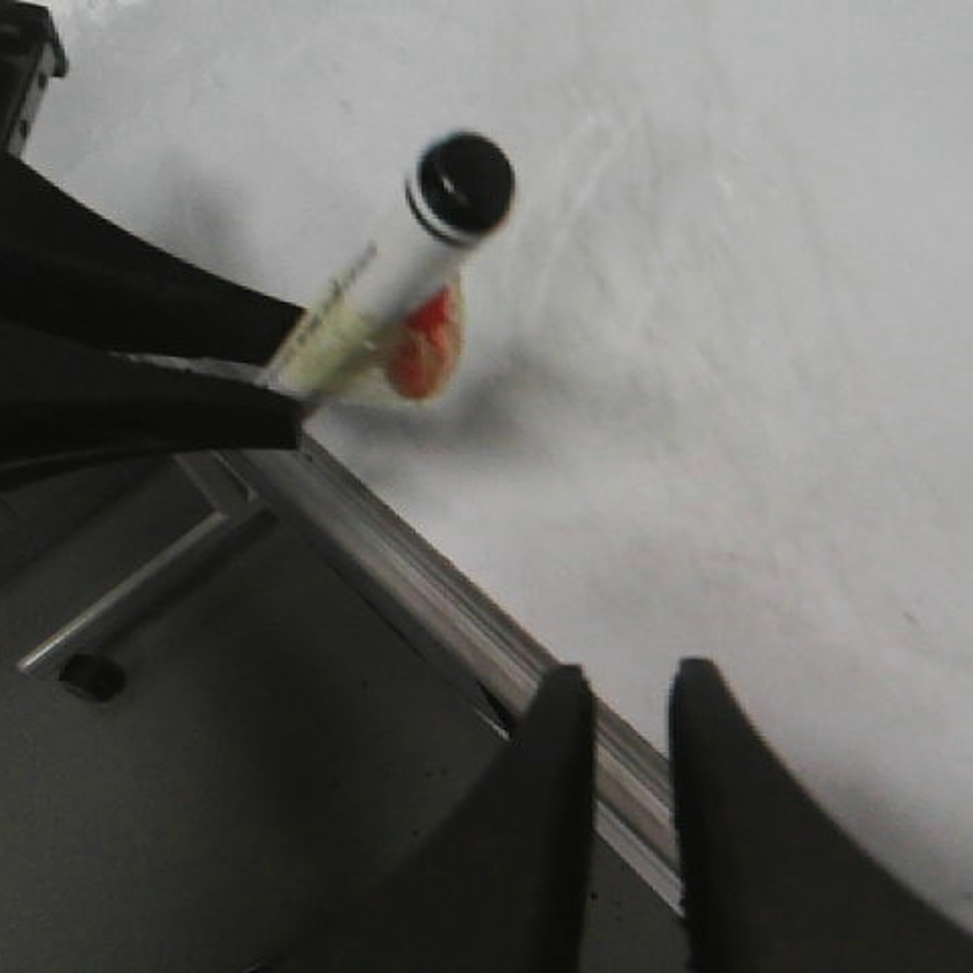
left shift needed to align gripper with the marker seen at x=461, y=187? Reply YES or NO.
Answer:
YES.
What is the remaining forward travel for the fingers to reach the marker seen at x=461, y=187? No need to be exact. Write numbers in words.
Answer:
Two inches.
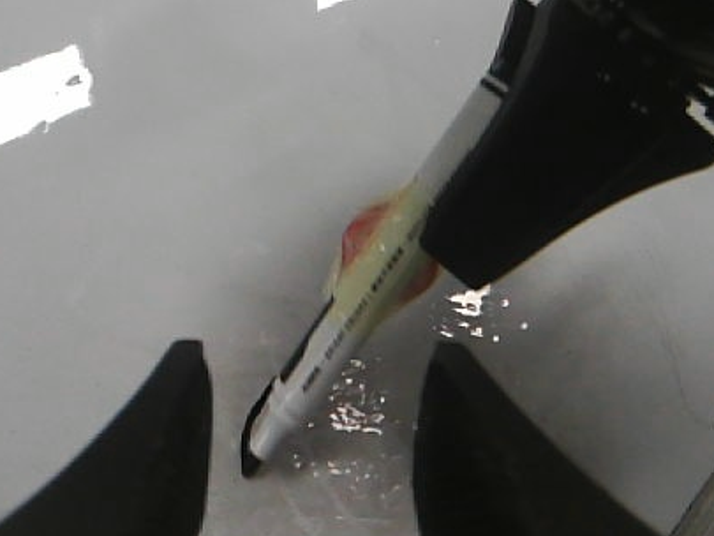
left shift needed to align gripper with the marker seen at x=390, y=261? Reply YES or NO.
Answer:
NO.
What is the remaining forward travel for the fingers to reach the marker seen at x=390, y=261? No need to be exact. Write numbers in words.
Answer:
Five inches.
